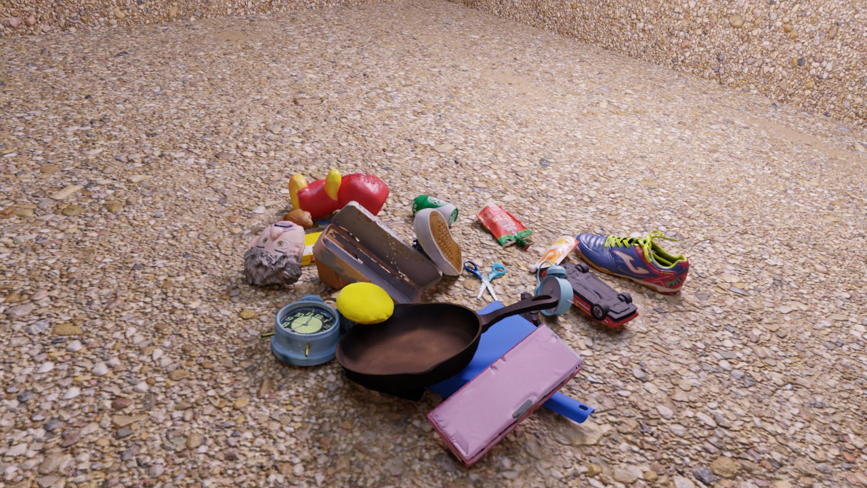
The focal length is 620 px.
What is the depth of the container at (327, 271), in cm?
115.8
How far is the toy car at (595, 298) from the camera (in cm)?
118.2
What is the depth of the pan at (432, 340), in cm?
96.6
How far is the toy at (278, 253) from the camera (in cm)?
116.2
